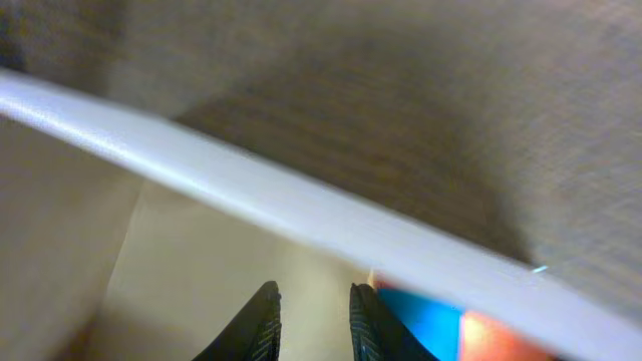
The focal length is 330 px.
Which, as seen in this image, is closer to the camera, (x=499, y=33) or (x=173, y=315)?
(x=499, y=33)

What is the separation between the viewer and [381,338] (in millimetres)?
62

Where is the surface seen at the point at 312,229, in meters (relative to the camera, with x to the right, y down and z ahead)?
(-0.003, 0.022, 0.146)

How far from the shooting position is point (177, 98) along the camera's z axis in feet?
0.53

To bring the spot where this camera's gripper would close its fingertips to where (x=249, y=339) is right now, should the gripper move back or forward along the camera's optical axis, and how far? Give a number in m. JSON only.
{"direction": "back", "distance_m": 0.034}

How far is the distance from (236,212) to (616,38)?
17.9 centimetres

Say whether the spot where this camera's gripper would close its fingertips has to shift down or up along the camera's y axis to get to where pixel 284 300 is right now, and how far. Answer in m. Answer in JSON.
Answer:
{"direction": "down", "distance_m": 0.022}

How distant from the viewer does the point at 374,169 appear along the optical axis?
5.79 inches

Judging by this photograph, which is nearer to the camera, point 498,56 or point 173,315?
point 498,56

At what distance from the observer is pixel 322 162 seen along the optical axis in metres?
0.15

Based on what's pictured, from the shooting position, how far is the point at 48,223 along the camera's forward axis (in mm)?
171

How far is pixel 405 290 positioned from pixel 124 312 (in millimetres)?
141

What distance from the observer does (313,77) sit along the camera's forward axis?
5.96 inches

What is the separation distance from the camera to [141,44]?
0.543 feet

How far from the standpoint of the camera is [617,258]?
13.2 centimetres

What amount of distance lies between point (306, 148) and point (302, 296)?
0.224ft

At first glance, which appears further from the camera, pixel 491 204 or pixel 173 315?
pixel 173 315

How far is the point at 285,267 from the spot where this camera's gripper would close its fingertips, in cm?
5.9

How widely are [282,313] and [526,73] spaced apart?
152 mm

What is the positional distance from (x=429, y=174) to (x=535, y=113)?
5.1cm

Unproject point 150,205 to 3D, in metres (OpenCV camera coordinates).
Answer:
(-0.083, 0.013, 0.162)

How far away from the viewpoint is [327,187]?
15.0cm

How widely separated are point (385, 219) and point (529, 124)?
73 mm

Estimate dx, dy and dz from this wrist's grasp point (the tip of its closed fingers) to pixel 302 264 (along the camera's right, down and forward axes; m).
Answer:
(-0.007, 0.004, 0.055)

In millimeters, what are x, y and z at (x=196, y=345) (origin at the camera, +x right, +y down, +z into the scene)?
(-60, 81, 158)
